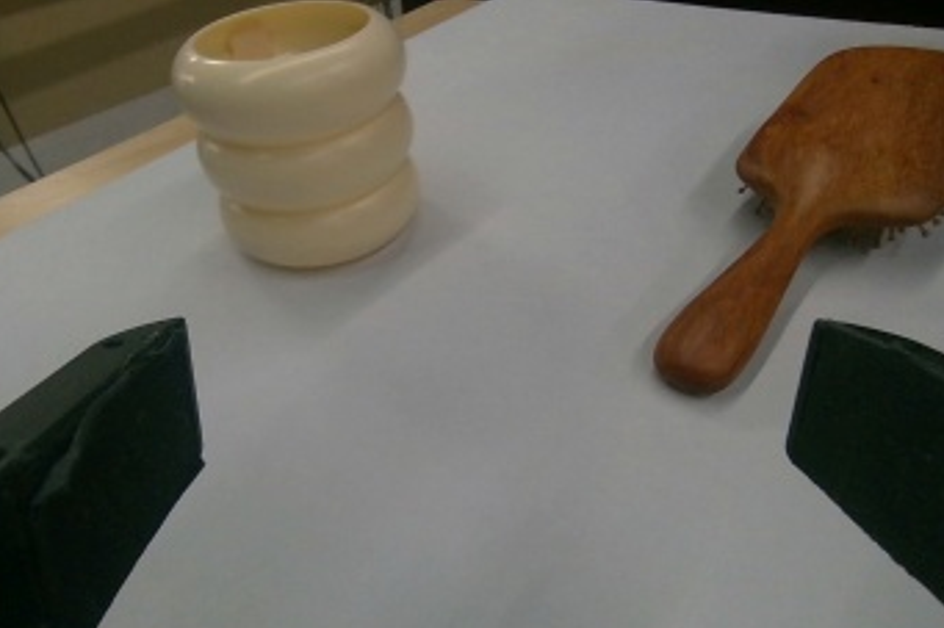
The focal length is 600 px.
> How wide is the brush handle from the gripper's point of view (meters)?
0.026
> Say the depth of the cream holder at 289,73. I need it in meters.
0.236
